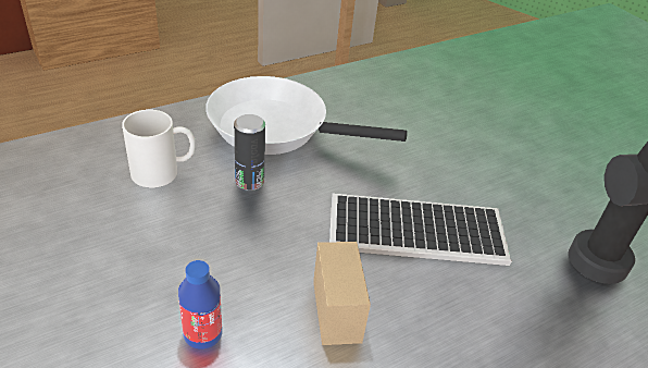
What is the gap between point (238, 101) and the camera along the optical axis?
1300mm

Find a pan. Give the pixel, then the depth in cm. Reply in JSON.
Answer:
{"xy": [282, 113], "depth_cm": 128.6}

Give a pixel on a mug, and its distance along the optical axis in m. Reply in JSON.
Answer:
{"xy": [156, 150], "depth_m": 1.035}

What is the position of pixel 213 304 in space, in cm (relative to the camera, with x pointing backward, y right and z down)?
(-79.0, -14.4, 15.7)

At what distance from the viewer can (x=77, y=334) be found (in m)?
0.84

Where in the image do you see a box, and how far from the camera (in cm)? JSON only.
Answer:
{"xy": [340, 293], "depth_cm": 81.9}

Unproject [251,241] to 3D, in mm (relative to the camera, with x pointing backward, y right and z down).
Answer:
(-1003, -120, 95)

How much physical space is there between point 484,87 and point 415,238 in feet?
1.90

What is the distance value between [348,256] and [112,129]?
600mm

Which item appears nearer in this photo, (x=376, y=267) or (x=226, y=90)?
(x=376, y=267)

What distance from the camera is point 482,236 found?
103.2 cm

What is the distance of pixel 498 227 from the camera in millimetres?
1054

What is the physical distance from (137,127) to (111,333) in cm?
39.2

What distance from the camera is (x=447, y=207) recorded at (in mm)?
1082

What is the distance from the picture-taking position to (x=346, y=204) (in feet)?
3.50

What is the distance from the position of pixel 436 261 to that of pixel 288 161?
0.35 metres

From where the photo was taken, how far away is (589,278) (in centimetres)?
99.4

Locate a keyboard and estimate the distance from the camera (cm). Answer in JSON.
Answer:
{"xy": [420, 229], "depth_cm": 103.3}

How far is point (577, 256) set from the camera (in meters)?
1.00
